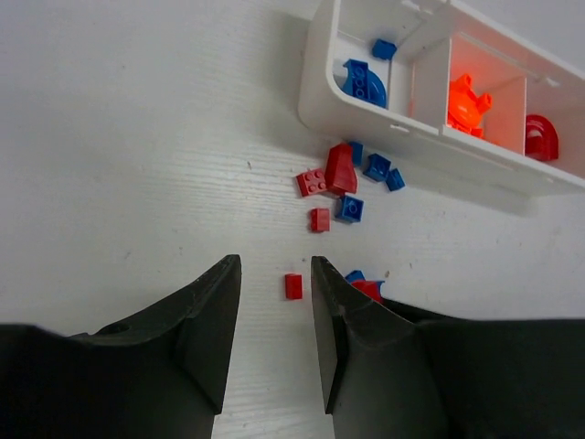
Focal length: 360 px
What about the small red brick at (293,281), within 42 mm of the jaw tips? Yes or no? No.
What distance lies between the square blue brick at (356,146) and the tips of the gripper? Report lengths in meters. About 0.142 m from the square blue brick at (356,146).
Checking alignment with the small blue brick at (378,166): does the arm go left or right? I'd say right.
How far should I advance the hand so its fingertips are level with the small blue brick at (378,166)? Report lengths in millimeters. Looks like 120 mm.
